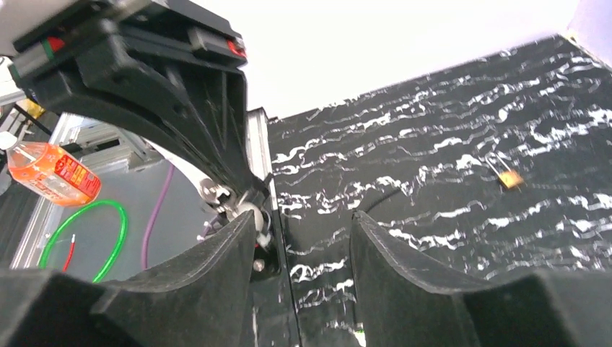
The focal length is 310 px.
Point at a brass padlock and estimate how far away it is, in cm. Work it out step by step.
Position in the image: (509, 176)
Edge pixels: (491, 153), (516, 187)
Size in pixels = √((516 − 491)² + (187 − 153)²) = 42 px
Physical size ≈ 7.6 cm
Distance from the camera = focal length × physical size / size in pixels = 310 × 7.6 / 42 = 56.1 cm
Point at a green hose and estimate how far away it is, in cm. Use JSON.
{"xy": [111, 202], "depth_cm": 69.0}
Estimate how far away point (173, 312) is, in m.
0.05
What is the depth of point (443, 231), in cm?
50.0
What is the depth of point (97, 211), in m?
0.69
